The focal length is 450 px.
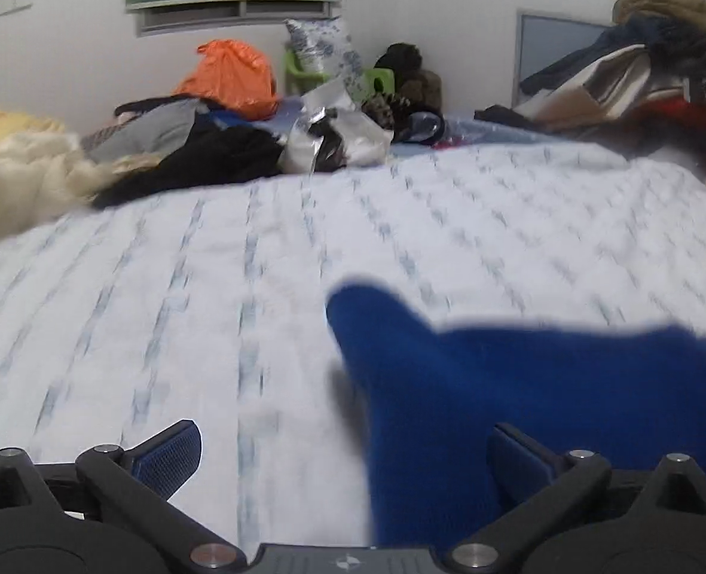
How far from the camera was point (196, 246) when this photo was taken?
1.340 ft

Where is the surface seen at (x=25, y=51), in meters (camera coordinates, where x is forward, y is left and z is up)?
(1.296, 1.353, 1.028)

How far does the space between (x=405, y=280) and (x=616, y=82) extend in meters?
1.47

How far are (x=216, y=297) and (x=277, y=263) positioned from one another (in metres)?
0.07

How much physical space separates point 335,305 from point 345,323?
0.053ft

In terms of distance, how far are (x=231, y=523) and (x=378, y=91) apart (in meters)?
2.44

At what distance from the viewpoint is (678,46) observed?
1.11 metres

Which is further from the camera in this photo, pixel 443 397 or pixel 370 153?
pixel 370 153

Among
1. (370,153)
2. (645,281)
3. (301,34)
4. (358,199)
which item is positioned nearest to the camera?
(645,281)

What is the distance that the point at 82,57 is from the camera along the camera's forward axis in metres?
1.49

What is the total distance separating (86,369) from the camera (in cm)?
25.6

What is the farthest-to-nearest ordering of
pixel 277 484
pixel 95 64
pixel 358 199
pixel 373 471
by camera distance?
pixel 95 64, pixel 358 199, pixel 277 484, pixel 373 471

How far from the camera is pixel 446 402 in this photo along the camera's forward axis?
0.17m

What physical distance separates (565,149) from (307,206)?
0.48m

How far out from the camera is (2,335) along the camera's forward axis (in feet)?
0.94

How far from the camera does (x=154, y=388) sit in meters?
0.24

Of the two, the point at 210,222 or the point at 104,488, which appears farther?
the point at 210,222

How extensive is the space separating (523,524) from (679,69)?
5.811ft

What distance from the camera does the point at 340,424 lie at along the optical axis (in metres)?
0.22

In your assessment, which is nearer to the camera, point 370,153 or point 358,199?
point 358,199

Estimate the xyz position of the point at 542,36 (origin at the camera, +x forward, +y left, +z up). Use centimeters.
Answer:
(188.3, -96.7, 130.6)

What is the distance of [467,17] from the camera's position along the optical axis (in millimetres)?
2198

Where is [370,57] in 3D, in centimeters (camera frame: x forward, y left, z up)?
(250.0, -11.4, 142.4)
